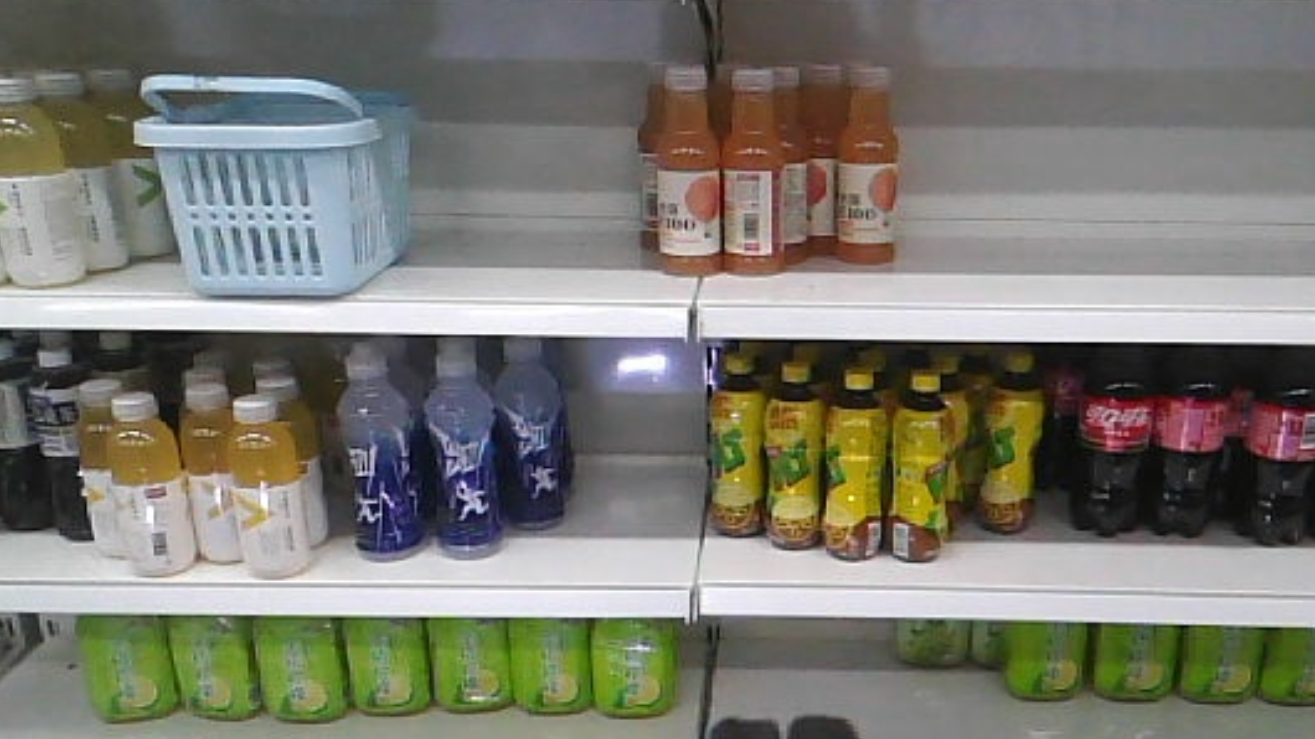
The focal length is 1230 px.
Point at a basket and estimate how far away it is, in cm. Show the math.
Position in the image: (269, 187)
Opposite edges: (162, 187), (408, 187)
Apparent size = 408 - 162 = 246 px
Physical size ~ 23.6 cm
Depth = focal length * physical size / apparent size = 1230 * 23.6 / 246 = 118.0 cm
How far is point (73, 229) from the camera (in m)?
1.167
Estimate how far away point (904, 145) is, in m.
1.438
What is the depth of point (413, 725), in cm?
147.6
